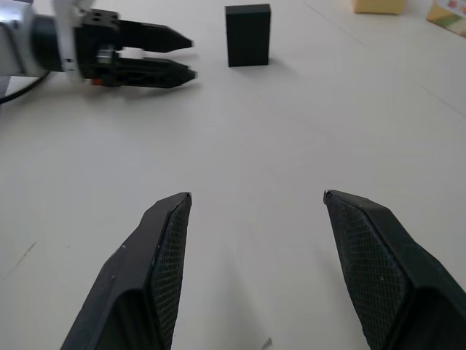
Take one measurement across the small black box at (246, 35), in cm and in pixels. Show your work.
Actual span ≈ 4.3 cm
Endpoints: (227, 36), (269, 34)
Span in the image = √((269 − 227)² + (36 − 34)²) = 42 px
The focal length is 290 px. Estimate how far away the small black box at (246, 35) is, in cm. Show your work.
Distance from the camera = focal length × actual span / span in the image = 290 × 4.3 / 42 = 29.7 cm
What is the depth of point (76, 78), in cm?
26.5
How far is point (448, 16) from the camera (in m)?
0.34
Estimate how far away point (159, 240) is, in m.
0.07
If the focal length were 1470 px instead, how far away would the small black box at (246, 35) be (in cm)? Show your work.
Distance from the camera = focal length × actual span / span in the image = 1470 × 4.3 / 42 = 150.5 cm
